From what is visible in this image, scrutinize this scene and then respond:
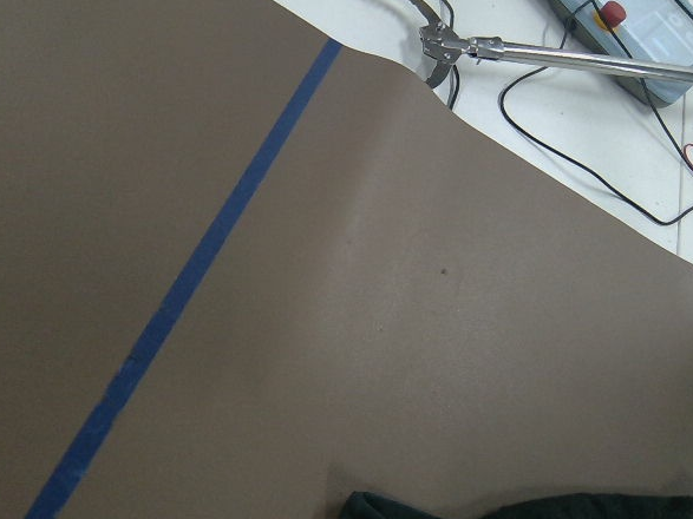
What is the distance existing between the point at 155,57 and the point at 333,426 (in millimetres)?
217

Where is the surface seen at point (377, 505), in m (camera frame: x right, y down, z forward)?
(0.014, 0.111, 0.248)

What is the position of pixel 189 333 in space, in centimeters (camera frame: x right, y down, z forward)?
(-7.1, 3.3, 24.8)

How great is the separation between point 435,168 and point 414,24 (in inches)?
10.79

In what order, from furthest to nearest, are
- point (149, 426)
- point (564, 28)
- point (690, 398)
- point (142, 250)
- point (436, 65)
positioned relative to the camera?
point (564, 28)
point (436, 65)
point (690, 398)
point (142, 250)
point (149, 426)

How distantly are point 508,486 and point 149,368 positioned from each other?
7.28 inches

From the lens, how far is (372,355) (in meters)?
0.28

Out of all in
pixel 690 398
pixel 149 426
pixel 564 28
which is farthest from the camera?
pixel 564 28

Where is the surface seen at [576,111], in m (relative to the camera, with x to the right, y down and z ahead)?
(0.253, -0.163, 0.604)

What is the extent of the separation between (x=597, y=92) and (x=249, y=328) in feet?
1.81

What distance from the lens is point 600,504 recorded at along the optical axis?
29.0 cm

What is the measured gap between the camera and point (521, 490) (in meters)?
0.28

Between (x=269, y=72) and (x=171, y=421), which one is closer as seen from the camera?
(x=171, y=421)

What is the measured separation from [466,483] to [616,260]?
198 mm

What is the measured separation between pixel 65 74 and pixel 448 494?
11.05 inches

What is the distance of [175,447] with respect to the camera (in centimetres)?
22.8

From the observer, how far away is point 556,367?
0.32 m

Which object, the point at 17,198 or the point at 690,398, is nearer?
the point at 17,198

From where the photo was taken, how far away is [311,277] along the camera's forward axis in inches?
11.11

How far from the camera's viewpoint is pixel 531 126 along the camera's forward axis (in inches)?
22.23

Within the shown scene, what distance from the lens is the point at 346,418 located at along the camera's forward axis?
260 millimetres

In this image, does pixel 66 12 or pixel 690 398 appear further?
pixel 690 398

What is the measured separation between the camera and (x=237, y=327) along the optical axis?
0.26 meters
